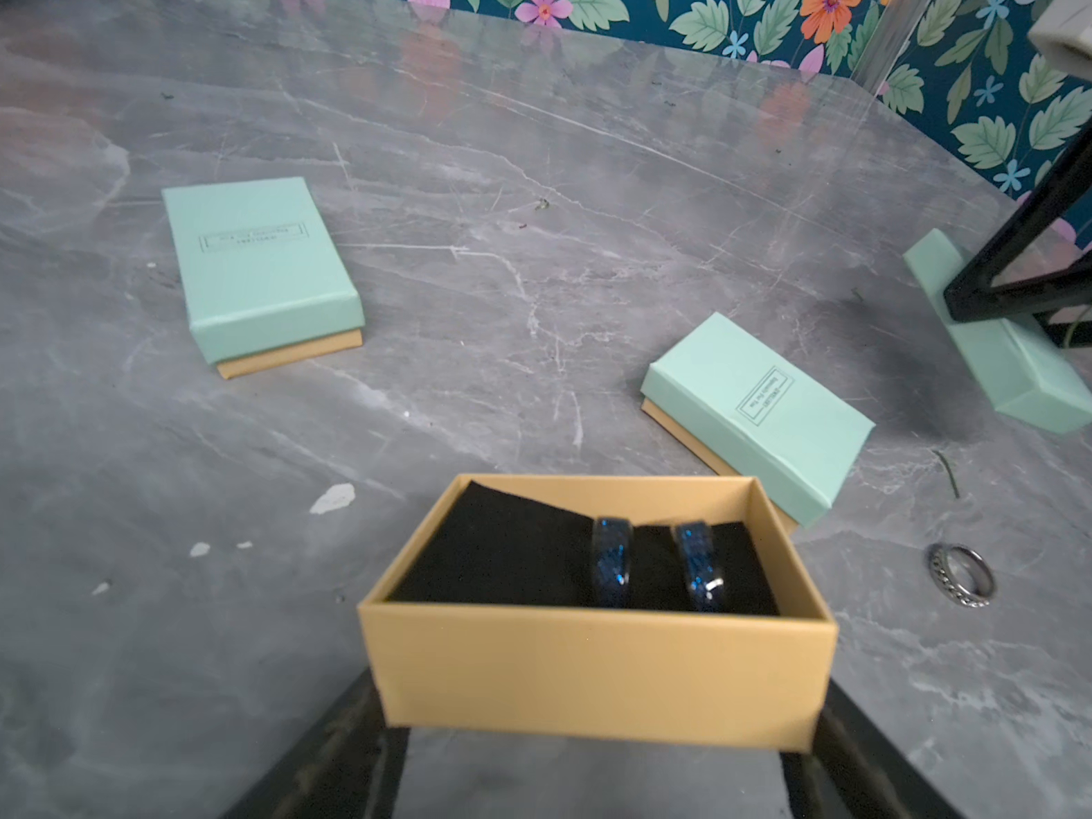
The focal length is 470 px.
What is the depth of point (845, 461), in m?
0.173
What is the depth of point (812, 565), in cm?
17.5
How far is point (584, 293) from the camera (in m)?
0.241
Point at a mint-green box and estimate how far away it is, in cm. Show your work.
Position in the image: (760, 413)
Opposite edges: (678, 343), (844, 480)
Size in the image = sqrt((844 - 678)**2 + (480 - 343)**2) = 215 px
Physical size ~ 7.8 cm
Distance from the camera = focal length * physical size / size in the image = 470 * 7.8 / 215 = 17.1 cm
